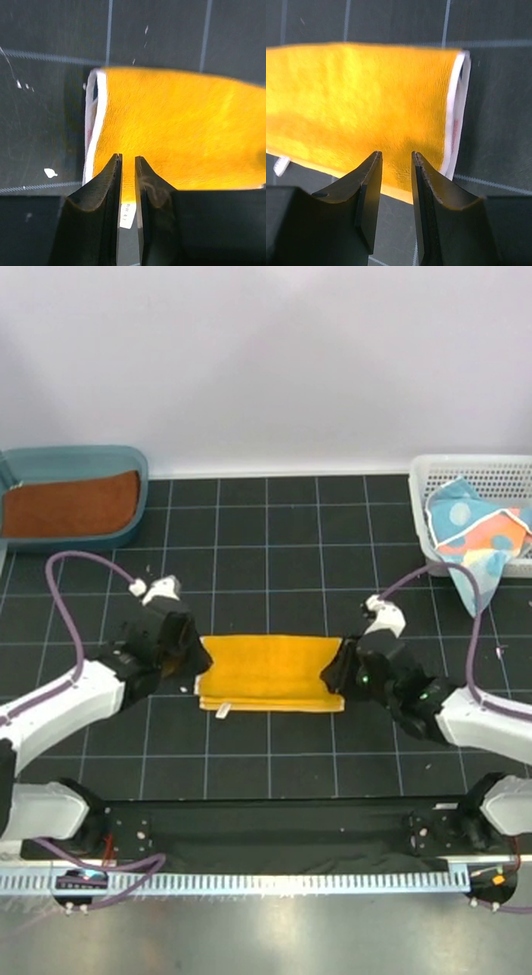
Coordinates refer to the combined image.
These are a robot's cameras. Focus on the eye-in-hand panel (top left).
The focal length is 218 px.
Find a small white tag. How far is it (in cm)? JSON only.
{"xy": [127, 215], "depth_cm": 21.6}
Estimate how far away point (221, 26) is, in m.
0.232
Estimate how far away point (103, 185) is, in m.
0.092
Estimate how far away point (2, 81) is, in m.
0.161
